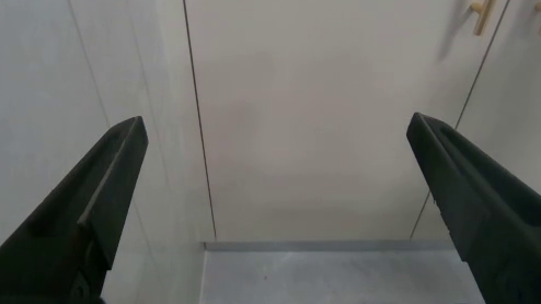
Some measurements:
Seen from the camera, the spot at pixel (x=401, y=189) lies at a depth of 654 mm.
The spot at pixel (x=338, y=228) is at a depth of 727 mm.
Compared with the spot at pixel (x=193, y=147), the spot at pixel (x=246, y=296) is farther from the lens by 189 mm.
In camera coordinates, the spot at pixel (x=171, y=26) has a depth of 421 mm.
